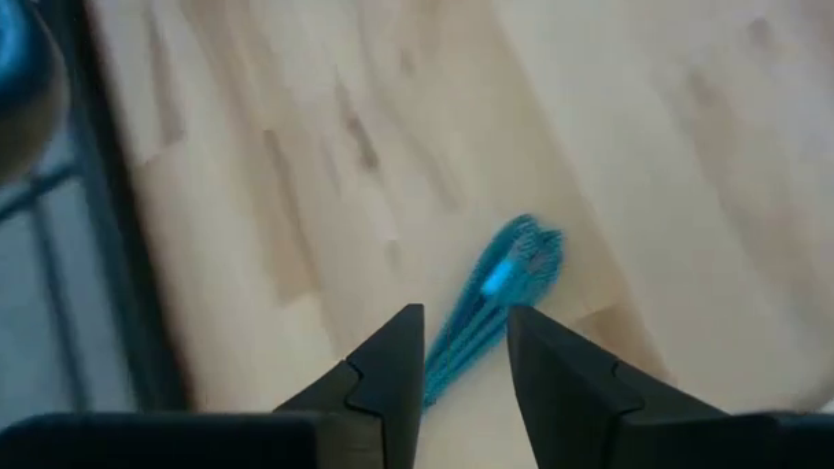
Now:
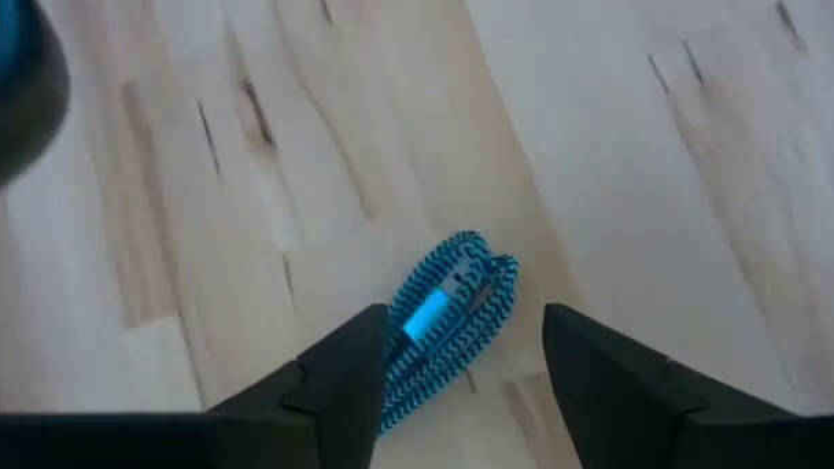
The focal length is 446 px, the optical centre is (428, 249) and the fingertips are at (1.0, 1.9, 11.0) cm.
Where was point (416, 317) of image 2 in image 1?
[490, 279]
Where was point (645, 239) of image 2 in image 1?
[662, 210]
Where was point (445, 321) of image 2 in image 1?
[512, 280]
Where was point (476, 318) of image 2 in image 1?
[537, 275]
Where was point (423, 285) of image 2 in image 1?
[494, 256]
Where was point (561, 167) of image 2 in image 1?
[595, 161]
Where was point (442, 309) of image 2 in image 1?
[509, 272]
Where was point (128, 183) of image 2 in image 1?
[272, 200]
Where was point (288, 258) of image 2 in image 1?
[395, 244]
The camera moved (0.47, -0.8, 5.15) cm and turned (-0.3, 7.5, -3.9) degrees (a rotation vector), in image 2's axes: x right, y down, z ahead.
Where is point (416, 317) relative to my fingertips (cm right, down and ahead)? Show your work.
Match in image 1: (490, 279)
Lens distortion: small
Corrected for the turn = (490, 279) rotated by (0.3, -7.5, 3.9) degrees = (429, 279)
Parallax in y = 279 − 317 = -38 px
Pixels from centre = 279 − 249 = 30 px
Depth = (focal length × move down − pixels from centre × move ahead) / parallax = (446 × (-0.8) − 30 × 5.15) / (-38) = (-356.8 − 154.5) / (-38) = -511.3 / (-38) = 13.5 cm
Right of the camera = (x − centre x) × depth / focal length = (416 − 428) × 13.5 / 446 = -0.4 cm
Down from the camera = (y − centre y) × depth / focal length = (317 − 249) × 13.5 / 446 = 2.1 cm
Offset = (right, down, depth) − fingertips = (-0.4, 2.1, 13.5) − (1.0, 1.9, 11.0) = (-1.4, 0.2, 2.5) cm
Between the fingers? no
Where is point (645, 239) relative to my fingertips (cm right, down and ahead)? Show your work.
Match in image 1: (662, 210)
Lens distortion: small
Corrected for the turn = (662, 210) rotated by (0.3, -7.5, 3.9) degrees = (594, 223)
Parallax in x = 594 − 645 = -51 px
Pixels from centre = 594 − 428 = 166 px
Depth = (focal length × move right − pixels from centre × move ahead) / parallax = (446 × 0.47 − 166 × 5.15) / (-51) = (209.62 − 854.9) / (-51) = -645.28 / (-51) = 12.7 cm
Right of the camera = (x − centre x) × depth / focal length = (645 − 428) × 12.7 / 446 = 6.2 cm
Down from the camera = (y − centre y) × depth / focal length = (239 − 249) × 12.7 / 446 = -0.3 cm
Offset = (right, down, depth) − fingertips = (6.2, -0.3, 12.7) − (1.0, 1.9, 11.0) = (5.2, -2.2, 1.7) cm
Between the fingers? no
